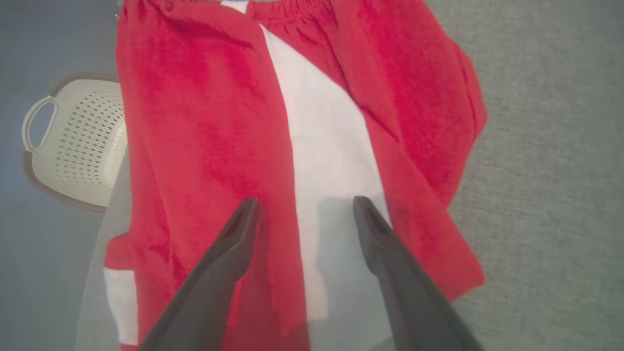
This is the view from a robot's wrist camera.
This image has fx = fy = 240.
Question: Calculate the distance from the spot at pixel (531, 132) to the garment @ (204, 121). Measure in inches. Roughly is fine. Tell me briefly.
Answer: Around 7 in.

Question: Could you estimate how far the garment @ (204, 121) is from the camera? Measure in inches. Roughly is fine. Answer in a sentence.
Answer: The garment @ (204, 121) sits about 6 in away.

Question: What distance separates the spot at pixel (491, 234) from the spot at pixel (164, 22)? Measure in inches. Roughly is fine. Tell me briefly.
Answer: Around 9 in, point to point.

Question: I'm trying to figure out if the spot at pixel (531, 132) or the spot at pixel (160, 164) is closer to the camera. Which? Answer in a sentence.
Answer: Pretty sure it's the spot at pixel (531, 132).

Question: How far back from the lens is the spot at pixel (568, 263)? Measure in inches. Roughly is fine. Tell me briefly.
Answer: 4 in, roughly.

